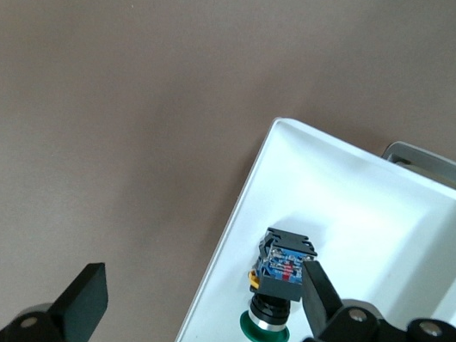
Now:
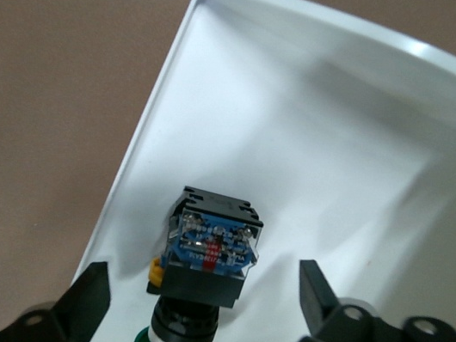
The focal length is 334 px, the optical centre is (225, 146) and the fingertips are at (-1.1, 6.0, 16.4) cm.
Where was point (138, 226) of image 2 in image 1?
[243, 251]
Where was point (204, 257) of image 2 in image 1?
[283, 272]
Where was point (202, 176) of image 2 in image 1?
[278, 221]
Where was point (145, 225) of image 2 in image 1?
[246, 251]
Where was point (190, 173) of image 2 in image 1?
[271, 220]
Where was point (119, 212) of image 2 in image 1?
[230, 243]
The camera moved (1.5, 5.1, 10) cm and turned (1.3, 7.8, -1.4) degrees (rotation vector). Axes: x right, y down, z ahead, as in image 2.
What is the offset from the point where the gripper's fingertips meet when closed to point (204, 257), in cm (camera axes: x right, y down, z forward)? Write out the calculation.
Same point in image 1: (283, 272)
Lens distortion: small
With the camera's turn undone = (283, 272) rotated by (-1.3, -7.8, 1.4) degrees = (234, 280)
Shift in x = 234 − 204 = 30 px
Pixels from centre = 234 − 225 = 9 px
Depth = (focal length × move right − pixels from centre × move ahead) / shift = (334 × 1.5 − 9 × 10) / 30 = (501 − 90) / 30 = 411 / 30 = 13.7 cm
Right of the camera = (x − centre x) × depth / focal length = (204 − 225) × 13.7 / 334 = -0.9 cm
Down from the camera = (y − centre y) × depth / focal length = (257 − 146) × 13.7 / 334 = 4.6 cm
From the fingertips = (right, down, depth) − fingertips = (-0.9, 4.6, 13.7) − (-1.1, 6.0, 16.4) = (0.2, -1.4, -2.7) cm
Between the fingers? maybe
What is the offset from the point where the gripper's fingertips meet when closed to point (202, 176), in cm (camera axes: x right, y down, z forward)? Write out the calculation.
Same point in image 1: (278, 221)
Lens distortion: small
With the camera's turn undone = (278, 221) rotated by (-1.3, -7.8, 1.4) degrees = (230, 229)
Shift in y = 229 − 176 = 53 px
Pixels from centre = 229 − 146 = 83 px
Depth = (focal length × move down − pixels from centre × move ahead) / shift = (334 × 5.1 − 83 × 10) / 53 = (1703.4 − 830) / 53 = 873.4 / 53 = 16.5 cm
Right of the camera = (x − centre x) × depth / focal length = (202 − 225) × 16.5 / 334 = -1.1 cm
Down from the camera = (y − centre y) × depth / focal length = (176 − 146) × 16.5 / 334 = 1.5 cm
From the fingertips = (right, down, depth) − fingertips = (-1.1, 1.5, 16.5) − (-1.1, 6.0, 16.4) = (0.0, -4.5, 0.1) cm
Between the fingers? no
